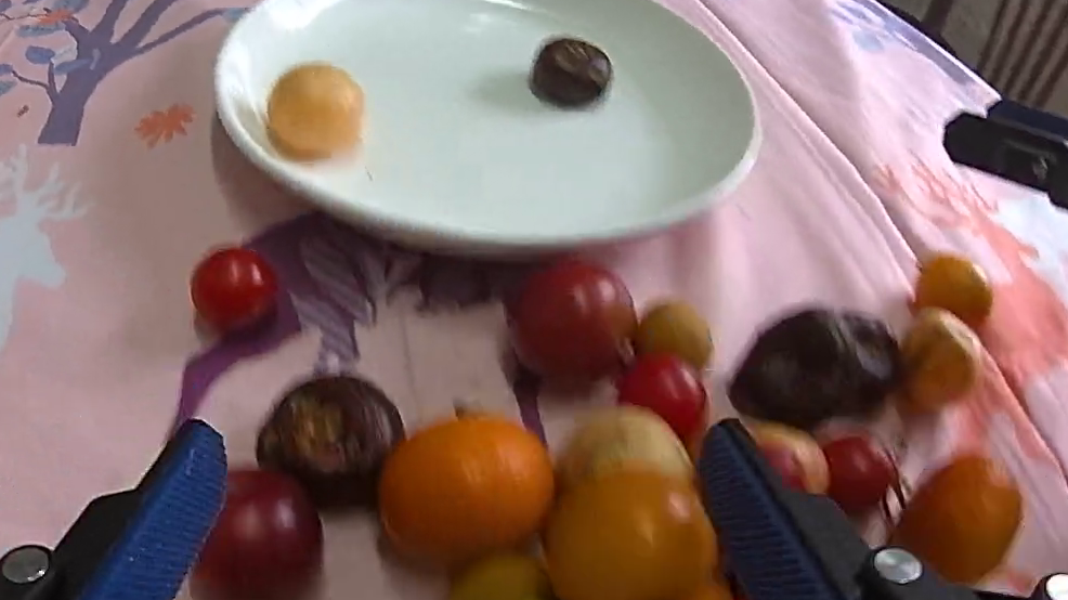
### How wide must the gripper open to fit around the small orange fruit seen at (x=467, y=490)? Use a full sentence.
Side to side, the width of the small orange fruit seen at (x=467, y=490) is about 0.04 meters.

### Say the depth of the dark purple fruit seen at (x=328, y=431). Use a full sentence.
From the lens, the dark purple fruit seen at (x=328, y=431) is about 0.18 meters away.

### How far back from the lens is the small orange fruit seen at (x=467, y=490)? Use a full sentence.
The distance from the camera to the small orange fruit seen at (x=467, y=490) is 0.15 meters.

